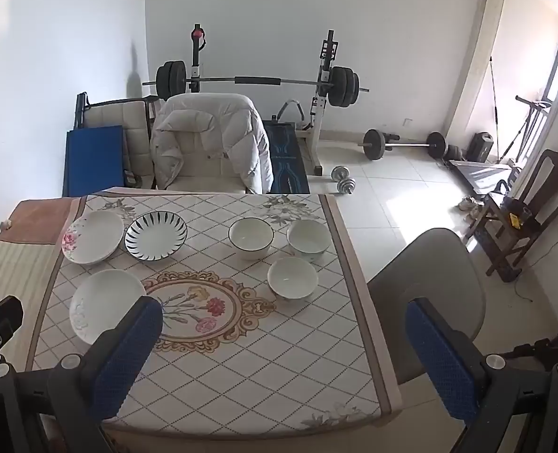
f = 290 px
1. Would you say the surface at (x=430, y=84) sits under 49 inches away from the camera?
No.
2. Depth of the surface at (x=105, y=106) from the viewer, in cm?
Around 119.2 centimetres.
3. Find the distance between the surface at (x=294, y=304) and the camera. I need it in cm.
Around 66.4 centimetres.
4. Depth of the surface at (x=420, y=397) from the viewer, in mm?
Around 1095 millimetres.
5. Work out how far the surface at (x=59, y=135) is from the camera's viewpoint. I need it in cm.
Around 103.3 centimetres.
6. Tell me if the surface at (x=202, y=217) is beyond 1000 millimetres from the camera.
No.
